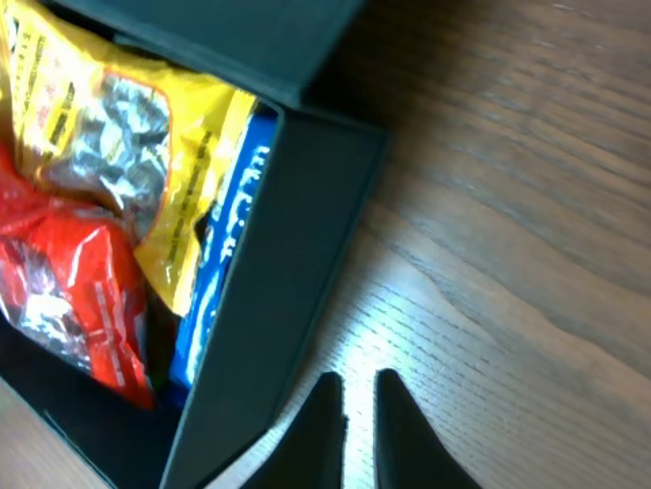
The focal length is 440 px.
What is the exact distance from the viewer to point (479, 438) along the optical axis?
7.71 inches

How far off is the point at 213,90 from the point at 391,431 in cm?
15.0

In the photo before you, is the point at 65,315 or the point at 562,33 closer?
the point at 562,33

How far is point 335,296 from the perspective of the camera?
0.725 feet

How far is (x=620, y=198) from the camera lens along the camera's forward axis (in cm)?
15.5

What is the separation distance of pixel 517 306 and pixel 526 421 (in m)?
0.051

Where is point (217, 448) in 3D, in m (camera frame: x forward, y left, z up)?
(0.205, 0.049, -0.094)

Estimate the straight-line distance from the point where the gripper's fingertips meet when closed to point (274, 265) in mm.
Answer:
81

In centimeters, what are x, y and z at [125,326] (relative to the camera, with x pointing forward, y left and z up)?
(21.1, 9.3, -3.8)

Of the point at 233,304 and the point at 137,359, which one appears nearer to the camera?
the point at 233,304

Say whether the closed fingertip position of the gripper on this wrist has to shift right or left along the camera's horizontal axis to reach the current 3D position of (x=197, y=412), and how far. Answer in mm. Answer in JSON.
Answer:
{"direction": "left", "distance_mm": 55}

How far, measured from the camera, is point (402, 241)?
0.654 ft

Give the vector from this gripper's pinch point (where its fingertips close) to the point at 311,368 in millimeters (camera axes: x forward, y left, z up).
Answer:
(141, 13, -32)

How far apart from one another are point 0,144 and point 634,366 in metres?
0.303

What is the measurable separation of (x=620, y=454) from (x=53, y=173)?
0.278m

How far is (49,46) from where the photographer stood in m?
0.205

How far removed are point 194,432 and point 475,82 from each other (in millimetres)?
180

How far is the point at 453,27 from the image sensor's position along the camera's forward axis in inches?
6.87

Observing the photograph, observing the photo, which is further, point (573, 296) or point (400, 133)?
point (400, 133)

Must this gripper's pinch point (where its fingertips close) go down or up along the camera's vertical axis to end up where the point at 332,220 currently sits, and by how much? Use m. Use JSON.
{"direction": "up", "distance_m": 0.045}

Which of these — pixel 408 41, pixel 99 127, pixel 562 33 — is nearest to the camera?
pixel 562 33

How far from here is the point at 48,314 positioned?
0.206 meters

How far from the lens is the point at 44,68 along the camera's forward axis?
20.9cm

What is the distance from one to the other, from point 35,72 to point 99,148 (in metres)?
0.049

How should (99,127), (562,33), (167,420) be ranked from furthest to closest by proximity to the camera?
1. (167,420)
2. (99,127)
3. (562,33)

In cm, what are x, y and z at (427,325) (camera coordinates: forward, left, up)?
(20.0, -4.7, -3.7)

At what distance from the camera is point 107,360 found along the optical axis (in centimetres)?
21.7
